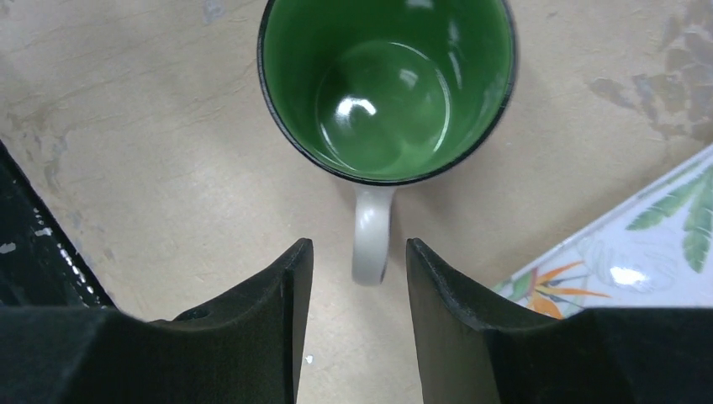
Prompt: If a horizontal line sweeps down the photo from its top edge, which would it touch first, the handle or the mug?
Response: The mug.

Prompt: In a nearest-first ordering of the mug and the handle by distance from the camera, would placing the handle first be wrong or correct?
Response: Correct.

